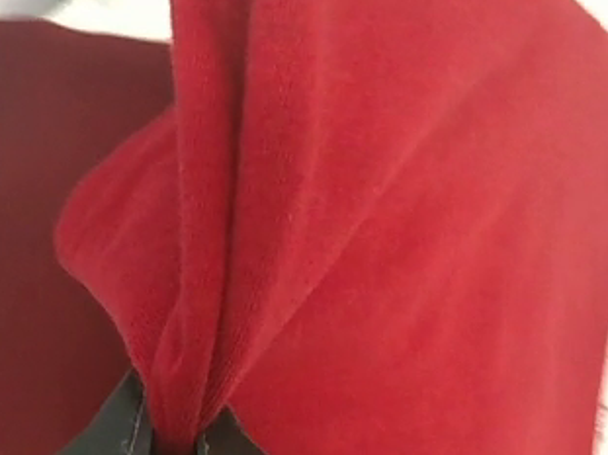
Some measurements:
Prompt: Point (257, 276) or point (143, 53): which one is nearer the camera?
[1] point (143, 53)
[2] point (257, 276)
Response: 2

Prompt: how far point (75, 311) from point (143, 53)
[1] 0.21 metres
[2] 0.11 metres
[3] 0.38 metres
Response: 2

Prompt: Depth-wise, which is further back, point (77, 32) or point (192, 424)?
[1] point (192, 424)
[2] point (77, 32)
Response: 2

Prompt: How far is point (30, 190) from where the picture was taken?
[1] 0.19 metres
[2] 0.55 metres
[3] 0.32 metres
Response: 3

